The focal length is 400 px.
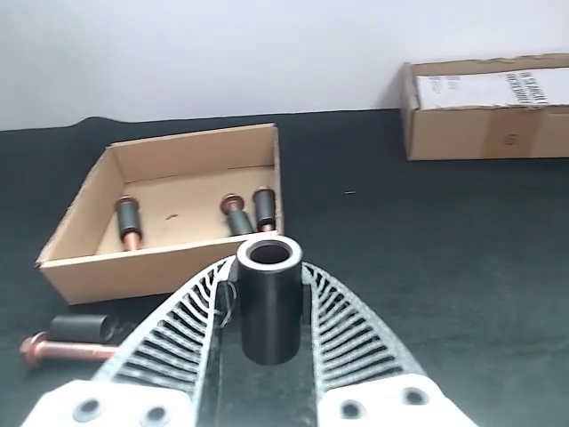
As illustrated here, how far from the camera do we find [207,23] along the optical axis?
0.424m

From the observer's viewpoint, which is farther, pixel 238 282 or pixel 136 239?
pixel 136 239

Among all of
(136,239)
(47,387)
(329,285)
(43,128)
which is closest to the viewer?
(329,285)

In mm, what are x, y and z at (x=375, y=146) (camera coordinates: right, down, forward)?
(96, -62, 408)

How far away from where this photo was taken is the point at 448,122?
346mm

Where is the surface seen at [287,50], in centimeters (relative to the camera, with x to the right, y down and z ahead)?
(0.7, -16.9, 43.5)

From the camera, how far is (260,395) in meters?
0.224

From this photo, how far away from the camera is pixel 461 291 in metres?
0.258

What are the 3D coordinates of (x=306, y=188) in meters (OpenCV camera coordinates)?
(0.023, -0.018, 0.368)

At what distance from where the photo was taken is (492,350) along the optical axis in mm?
224

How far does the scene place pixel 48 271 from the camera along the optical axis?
0.863 feet

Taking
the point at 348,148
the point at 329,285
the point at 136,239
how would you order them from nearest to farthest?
the point at 329,285
the point at 136,239
the point at 348,148

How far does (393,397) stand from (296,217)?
0.860 ft

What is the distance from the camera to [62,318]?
9.91 inches

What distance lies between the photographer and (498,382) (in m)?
0.210

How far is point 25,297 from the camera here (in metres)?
0.304

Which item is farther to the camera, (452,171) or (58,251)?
(452,171)

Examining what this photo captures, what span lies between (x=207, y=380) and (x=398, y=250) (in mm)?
227

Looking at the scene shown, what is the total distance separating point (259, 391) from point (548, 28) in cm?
42.1

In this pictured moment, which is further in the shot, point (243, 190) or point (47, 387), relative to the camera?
point (243, 190)

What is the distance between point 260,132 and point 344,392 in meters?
0.308

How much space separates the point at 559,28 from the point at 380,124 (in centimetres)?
19.0

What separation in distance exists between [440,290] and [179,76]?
1.186 ft
